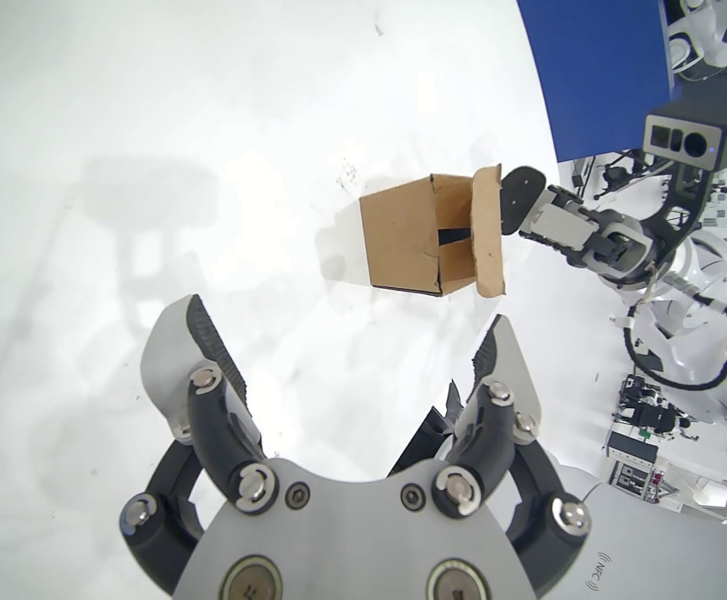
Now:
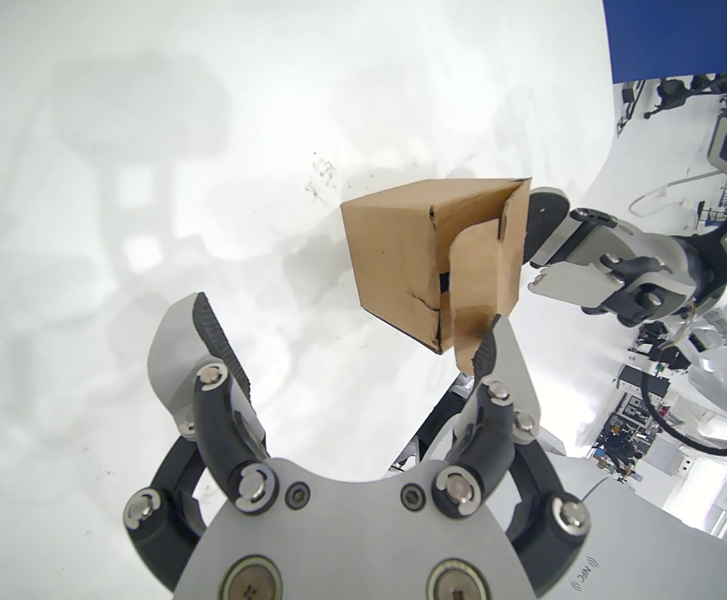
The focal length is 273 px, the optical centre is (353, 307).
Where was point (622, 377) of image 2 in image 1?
[611, 444]
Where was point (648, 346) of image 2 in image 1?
[631, 411]
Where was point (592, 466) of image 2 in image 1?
[589, 476]
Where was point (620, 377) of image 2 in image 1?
[609, 444]
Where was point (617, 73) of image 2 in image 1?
[561, 155]
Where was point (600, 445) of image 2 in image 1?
hidden
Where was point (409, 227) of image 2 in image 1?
[414, 195]
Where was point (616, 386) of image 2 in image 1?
[606, 454]
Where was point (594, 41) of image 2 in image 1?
[536, 118]
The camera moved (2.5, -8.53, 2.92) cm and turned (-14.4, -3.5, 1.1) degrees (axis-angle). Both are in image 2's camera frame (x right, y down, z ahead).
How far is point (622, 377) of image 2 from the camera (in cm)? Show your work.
Match in image 1: (611, 444)
Lens distortion: too large to triangulate
Depth ≈ 513.8 cm
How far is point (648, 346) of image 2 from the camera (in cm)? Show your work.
Match in image 1: (631, 411)
Lens distortion: too large to triangulate
Depth ≈ 454.1 cm
